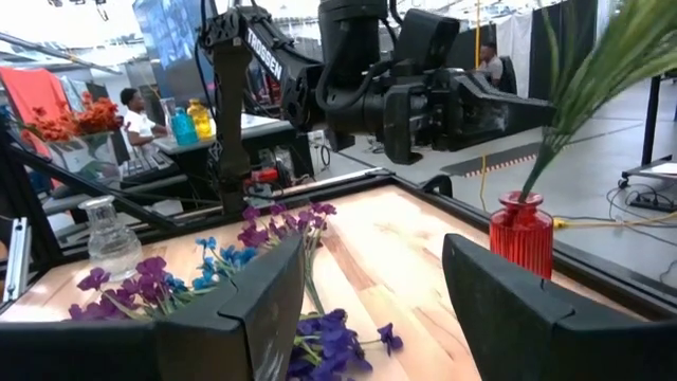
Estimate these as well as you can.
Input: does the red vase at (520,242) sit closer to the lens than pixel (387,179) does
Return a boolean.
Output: True
